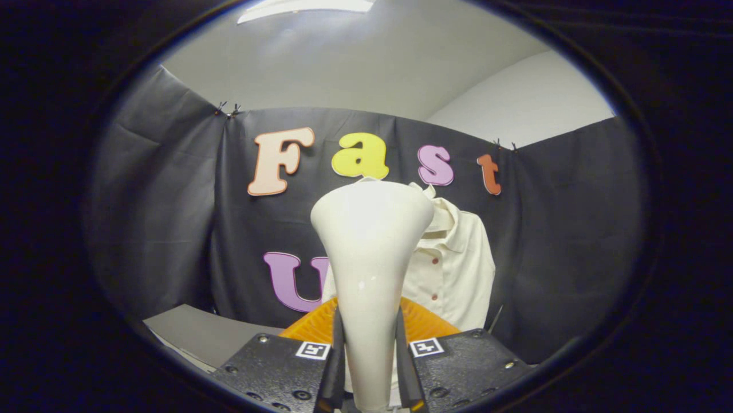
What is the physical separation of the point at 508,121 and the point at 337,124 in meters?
1.348

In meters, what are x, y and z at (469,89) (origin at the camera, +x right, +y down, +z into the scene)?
(1.105, -1.574, 1.395)

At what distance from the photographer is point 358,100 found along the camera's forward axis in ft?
5.135

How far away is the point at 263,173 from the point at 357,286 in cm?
67.8

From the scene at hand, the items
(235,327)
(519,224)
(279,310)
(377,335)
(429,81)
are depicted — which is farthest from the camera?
(429,81)

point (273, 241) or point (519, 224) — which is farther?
point (519, 224)

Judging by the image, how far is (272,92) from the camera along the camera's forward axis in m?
1.177

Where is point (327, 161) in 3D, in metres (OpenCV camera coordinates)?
(-0.165, -0.232, 0.686)

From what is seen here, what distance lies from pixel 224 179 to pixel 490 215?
4.006 feet

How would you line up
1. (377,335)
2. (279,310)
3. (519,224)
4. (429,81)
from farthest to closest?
1. (429,81)
2. (519,224)
3. (279,310)
4. (377,335)

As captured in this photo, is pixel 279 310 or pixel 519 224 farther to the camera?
pixel 519 224

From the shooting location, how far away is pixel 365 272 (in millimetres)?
107

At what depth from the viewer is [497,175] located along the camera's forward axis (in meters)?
0.895

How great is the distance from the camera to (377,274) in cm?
10.7

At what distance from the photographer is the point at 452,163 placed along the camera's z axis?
2.706ft

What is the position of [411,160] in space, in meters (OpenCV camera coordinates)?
(0.180, -0.264, 0.772)

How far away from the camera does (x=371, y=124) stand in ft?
2.511

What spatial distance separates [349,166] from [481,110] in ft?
5.103

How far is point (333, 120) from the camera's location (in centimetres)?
72.4

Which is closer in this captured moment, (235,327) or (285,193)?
(235,327)

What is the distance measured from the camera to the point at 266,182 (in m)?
0.610

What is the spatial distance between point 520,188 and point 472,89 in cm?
144.5

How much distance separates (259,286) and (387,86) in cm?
204.6
